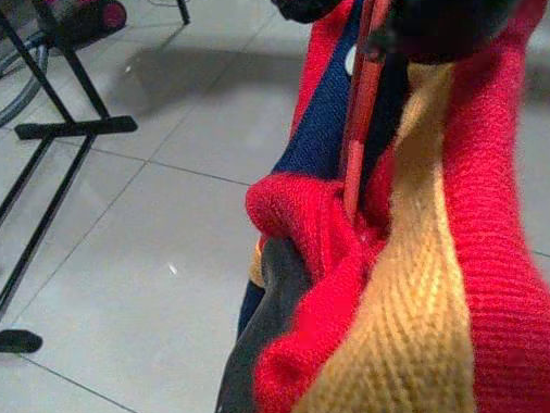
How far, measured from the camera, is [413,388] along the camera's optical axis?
0.215 feet

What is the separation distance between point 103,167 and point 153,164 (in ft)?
0.437

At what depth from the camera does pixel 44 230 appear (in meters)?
1.040

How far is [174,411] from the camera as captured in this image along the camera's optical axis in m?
0.756

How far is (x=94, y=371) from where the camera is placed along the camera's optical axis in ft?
2.693

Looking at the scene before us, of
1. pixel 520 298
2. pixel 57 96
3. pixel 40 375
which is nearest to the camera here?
pixel 520 298

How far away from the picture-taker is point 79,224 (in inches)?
41.05

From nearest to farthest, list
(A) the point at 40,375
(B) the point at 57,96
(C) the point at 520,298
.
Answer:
(C) the point at 520,298
(A) the point at 40,375
(B) the point at 57,96

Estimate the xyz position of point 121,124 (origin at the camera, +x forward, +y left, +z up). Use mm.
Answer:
(1215, 413, 220)

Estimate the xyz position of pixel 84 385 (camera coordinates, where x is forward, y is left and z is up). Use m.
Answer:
(0.808, 0.342, -0.322)

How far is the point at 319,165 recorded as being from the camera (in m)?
0.092

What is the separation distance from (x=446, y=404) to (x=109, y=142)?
125.2cm

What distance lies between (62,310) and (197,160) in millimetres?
448

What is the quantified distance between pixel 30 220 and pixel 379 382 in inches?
45.99

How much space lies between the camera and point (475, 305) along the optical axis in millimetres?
59

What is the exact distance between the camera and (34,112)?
1347 millimetres

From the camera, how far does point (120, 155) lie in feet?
3.838

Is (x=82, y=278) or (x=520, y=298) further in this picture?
(x=82, y=278)

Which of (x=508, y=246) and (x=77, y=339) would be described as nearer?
(x=508, y=246)

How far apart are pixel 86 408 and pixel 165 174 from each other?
53.8cm

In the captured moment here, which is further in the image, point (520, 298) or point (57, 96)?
point (57, 96)

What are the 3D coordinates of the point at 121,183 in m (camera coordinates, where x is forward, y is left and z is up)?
(1.106, 0.376, 0.056)

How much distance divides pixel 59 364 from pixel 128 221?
328 mm
